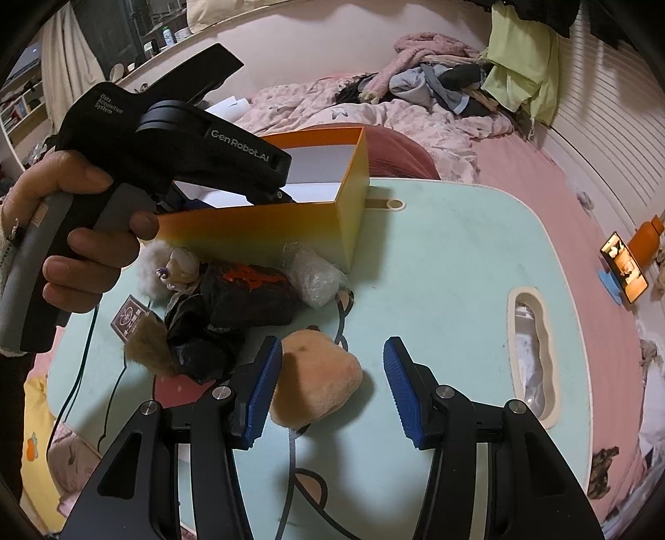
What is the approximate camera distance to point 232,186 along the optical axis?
0.126 meters

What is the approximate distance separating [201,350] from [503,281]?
0.696 feet

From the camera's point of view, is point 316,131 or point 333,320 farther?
point 316,131

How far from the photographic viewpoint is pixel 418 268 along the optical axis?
7.10 inches

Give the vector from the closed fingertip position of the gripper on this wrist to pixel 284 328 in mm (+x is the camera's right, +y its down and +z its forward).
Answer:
(-32, -3, 39)

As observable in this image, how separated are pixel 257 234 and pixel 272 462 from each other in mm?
146

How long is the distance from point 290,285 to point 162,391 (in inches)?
5.08

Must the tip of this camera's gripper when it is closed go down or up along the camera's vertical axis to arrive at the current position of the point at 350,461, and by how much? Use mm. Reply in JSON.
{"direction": "down", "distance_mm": 60}

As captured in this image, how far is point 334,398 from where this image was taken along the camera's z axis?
11.3 centimetres

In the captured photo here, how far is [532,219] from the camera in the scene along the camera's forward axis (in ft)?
0.619

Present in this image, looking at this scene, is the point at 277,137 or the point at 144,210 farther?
the point at 277,137

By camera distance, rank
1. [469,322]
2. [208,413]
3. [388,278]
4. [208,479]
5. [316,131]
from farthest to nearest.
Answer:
[316,131] → [388,278] → [469,322] → [208,413] → [208,479]

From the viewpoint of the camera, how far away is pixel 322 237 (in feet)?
0.538

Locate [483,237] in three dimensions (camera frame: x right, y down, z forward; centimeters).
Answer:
(13.0, -3.5, 18.7)

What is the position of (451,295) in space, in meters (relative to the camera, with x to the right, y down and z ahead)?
(0.083, 0.011, 0.162)

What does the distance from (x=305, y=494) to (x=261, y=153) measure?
0.589 feet

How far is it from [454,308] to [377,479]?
0.115 m

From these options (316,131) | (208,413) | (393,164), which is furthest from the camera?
(393,164)

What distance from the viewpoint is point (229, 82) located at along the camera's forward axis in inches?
39.47

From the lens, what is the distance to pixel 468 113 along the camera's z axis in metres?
0.630

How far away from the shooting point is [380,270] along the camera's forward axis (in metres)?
0.185

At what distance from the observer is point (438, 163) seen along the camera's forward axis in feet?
1.398

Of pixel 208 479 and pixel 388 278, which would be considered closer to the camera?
pixel 208 479

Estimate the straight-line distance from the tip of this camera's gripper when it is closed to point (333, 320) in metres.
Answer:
0.038

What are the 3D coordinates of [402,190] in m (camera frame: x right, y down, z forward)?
(0.072, -0.089, 0.239)

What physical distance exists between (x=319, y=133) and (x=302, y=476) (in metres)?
0.270

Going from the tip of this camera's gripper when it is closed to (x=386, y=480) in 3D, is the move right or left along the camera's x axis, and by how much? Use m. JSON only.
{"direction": "right", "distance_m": 0.028}
